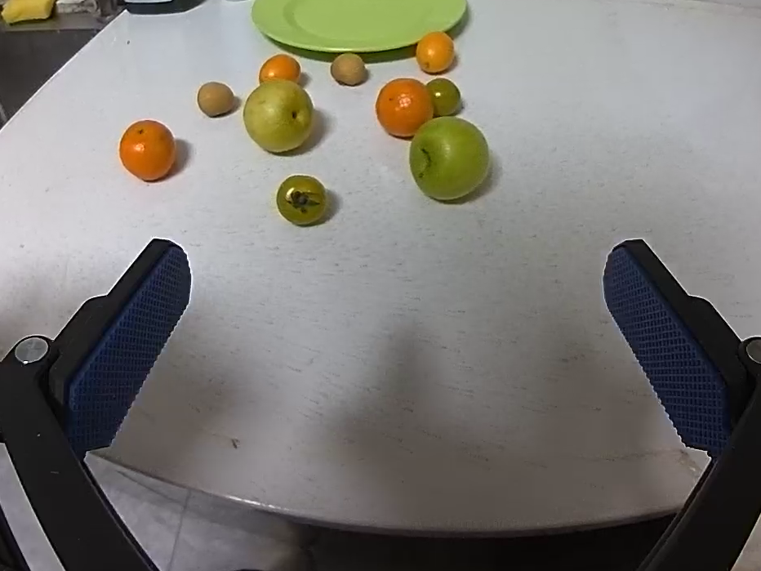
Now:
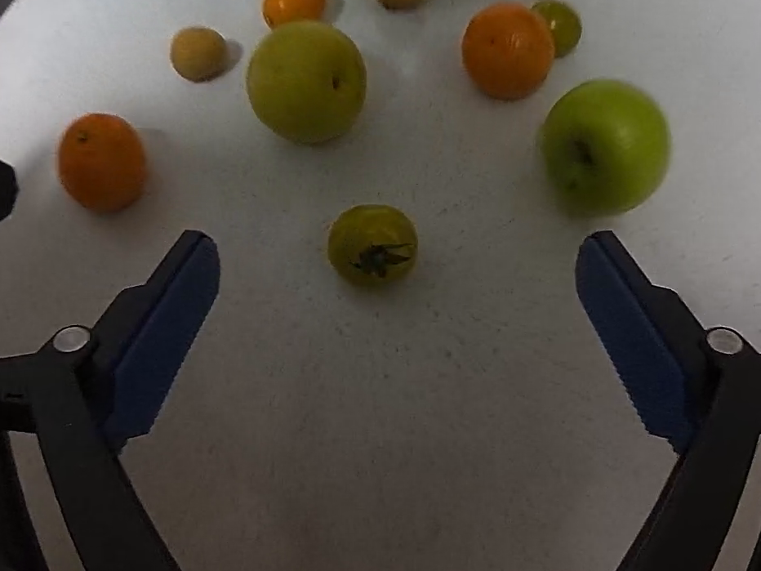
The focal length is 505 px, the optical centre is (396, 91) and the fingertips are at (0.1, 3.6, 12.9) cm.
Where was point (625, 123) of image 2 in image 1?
[446, 137]
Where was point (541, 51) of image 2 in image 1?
[421, 106]
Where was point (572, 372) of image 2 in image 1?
[410, 282]
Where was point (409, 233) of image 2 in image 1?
[320, 190]
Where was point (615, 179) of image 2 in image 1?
[441, 172]
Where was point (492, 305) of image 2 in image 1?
[368, 242]
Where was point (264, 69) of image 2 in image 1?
[253, 103]
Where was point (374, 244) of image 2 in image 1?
[299, 191]
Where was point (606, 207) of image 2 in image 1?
[440, 190]
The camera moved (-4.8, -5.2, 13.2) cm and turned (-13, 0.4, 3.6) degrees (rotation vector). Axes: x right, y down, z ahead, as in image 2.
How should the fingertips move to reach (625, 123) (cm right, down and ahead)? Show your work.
Same point in image 1: (446, 137)
Lens distortion: too large to triangulate
Depth by eye ≈ 15.7 cm
Right of the camera ≈ 7.7 cm
Down from the camera ≈ 1.1 cm
From the fingertips = (right, down, depth) - fingertips = (7.7, 1.1, 15.7) - (0.1, 3.6, 12.9) = (7.6, -2.5, 2.8) cm
Would the fingertips close on that exact spot? no
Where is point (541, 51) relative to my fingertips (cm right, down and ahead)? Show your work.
Same point in image 1: (421, 106)
Lens distortion: small
Without the rotation = (421, 106) rotated by (13, -0.4, -3.6) degrees = (415, -11)
Shift in x = 415 - 541 = -126 px
Pixels from centre = 415 - 396 = 19 px
Depth = (focal length · move right - pixels from centre · move ahead) / shift = (505 · (-4.8) - 19 · 13.2) / (-126) = (-2424 - 250.8) / (-126) = -2674.8 / (-126) = 21.2 cm
Right of the camera ≈ 6.3 cm
Down from the camera ≈ -1.7 cm
From the fingertips = (right, down, depth) - fingertips = (6.3, -1.7, 21.2) - (0.1, 3.6, 12.9) = (6.2, -5.3, 8.3) cm
Would the fingertips close on that exact spot? no
